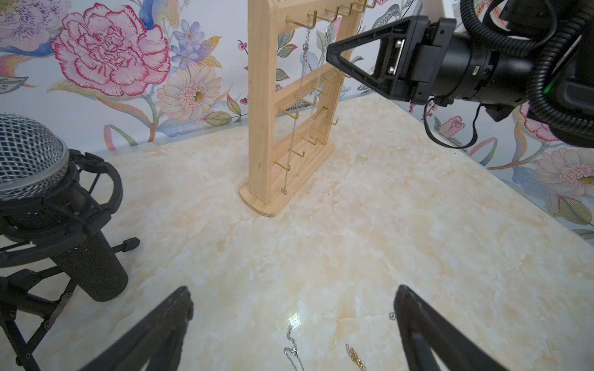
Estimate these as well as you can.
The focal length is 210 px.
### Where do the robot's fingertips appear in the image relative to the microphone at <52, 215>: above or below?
Below.

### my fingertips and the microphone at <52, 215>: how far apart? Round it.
19 cm.

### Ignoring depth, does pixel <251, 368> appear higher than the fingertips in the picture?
No.

